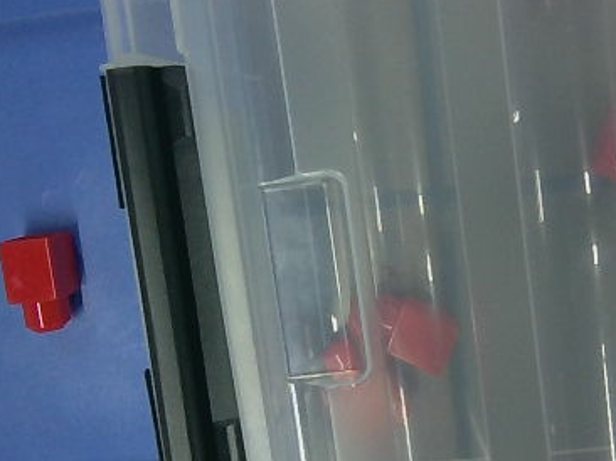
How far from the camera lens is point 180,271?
0.30 meters

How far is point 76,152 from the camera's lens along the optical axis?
1.578 ft

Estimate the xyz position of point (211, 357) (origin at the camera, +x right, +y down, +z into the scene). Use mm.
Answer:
(-37, 49, 303)

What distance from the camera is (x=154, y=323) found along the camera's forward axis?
29.7 centimetres

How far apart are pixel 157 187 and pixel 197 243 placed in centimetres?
2.6

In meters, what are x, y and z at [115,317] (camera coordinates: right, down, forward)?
(-0.118, 0.053, 0.490)

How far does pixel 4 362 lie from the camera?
0.50 meters

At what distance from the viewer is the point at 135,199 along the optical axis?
29.5cm

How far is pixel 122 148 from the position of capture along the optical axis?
0.29 m

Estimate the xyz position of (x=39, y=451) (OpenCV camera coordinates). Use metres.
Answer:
(-0.169, 0.140, 0.507)

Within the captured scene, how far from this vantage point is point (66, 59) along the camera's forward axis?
1.555 ft

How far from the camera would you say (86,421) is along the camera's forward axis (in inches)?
19.71

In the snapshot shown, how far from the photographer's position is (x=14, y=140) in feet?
1.59

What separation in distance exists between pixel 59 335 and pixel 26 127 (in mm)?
129
